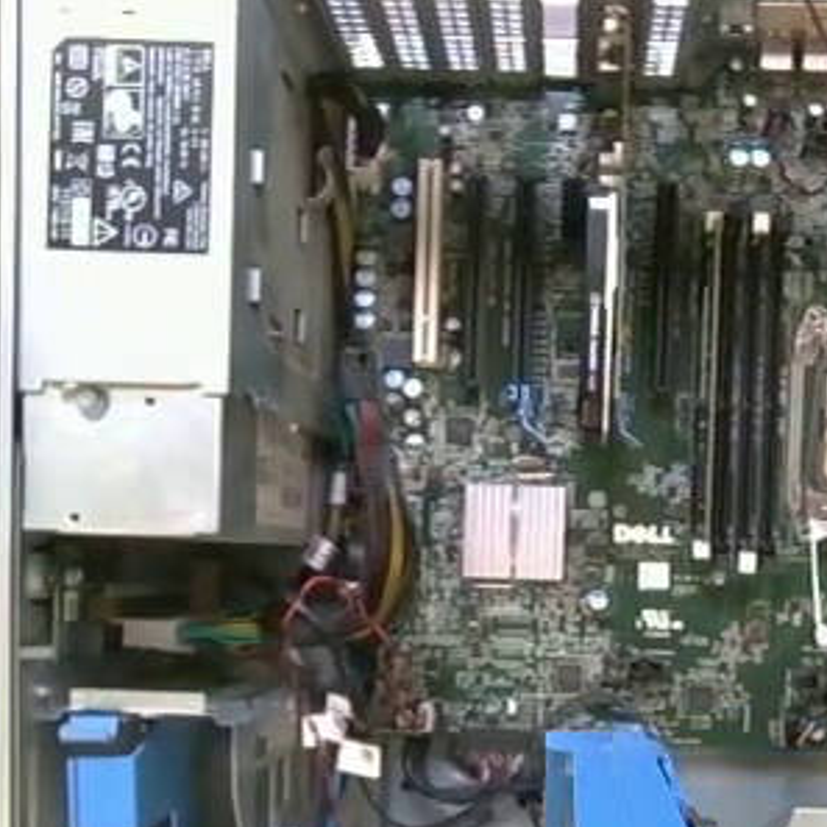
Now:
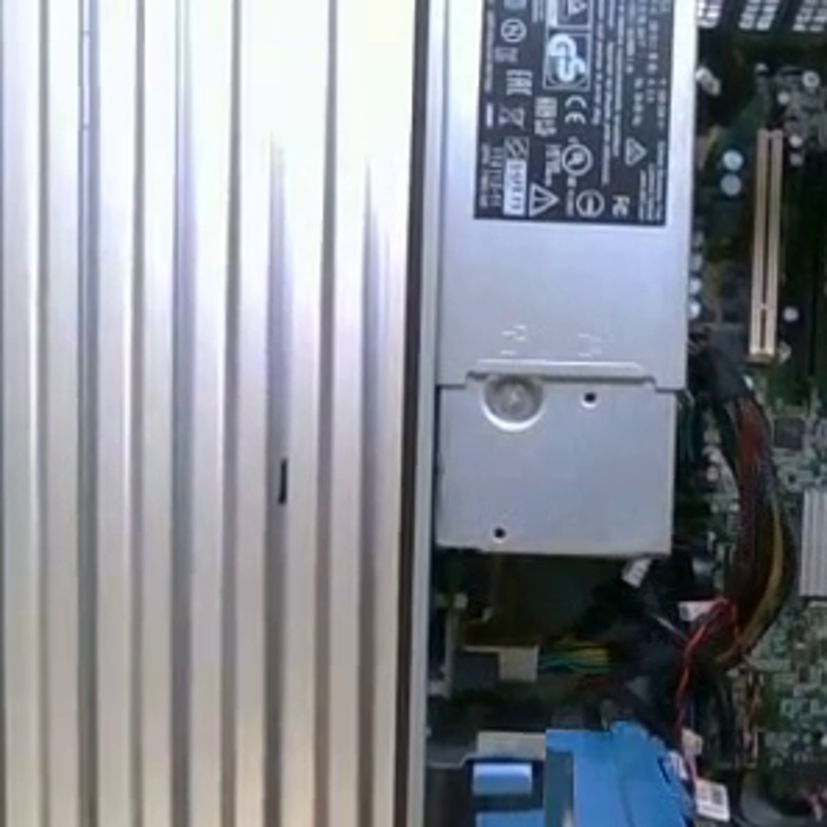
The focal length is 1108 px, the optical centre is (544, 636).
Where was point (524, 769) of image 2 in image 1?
[110, 720]
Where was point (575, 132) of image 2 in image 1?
[130, 174]
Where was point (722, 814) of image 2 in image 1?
[371, 772]
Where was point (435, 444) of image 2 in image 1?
[17, 441]
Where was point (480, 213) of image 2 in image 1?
[51, 243]
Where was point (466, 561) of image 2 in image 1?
[83, 543]
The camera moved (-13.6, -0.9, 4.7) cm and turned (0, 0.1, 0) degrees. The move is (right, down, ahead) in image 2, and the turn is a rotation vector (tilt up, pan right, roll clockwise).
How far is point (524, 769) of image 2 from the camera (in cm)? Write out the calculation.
Match in image 1: (110, 720)
Lens distortion: small
With the camera's turn undone = (110, 720) rotated by (0, -0.1, 0) degrees = (108, 720)
Parallax in x = 108 - 524 = -416 px
Pixels from centre = 108 - 544 = -436 px
Depth = (focal length × move right - pixels from centre × move ahead) / parallax = (1108 × (-13.6) - (-436) × 4.7) / (-416) = (-15068.8 - (-2049.2)) / (-416) = -13019.6 / (-416) = 31.3 cm
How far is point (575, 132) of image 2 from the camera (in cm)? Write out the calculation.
Match in image 1: (130, 174)
Lens distortion: small
With the camera's turn undone = (130, 174) rotated by (0, -0.1, 0) degrees = (128, 174)
Parallax in x = 128 - 575 = -447 px
Pixels from centre = 128 - 544 = -416 px
Depth = (focal length × move right - pixels from centre × move ahead) / parallax = (1108 × (-13.6) - (-416) × 4.7) / (-447) = (-15068.8 - (-1955.2)) / (-447) = -13113.6 / (-447) = 29.3 cm
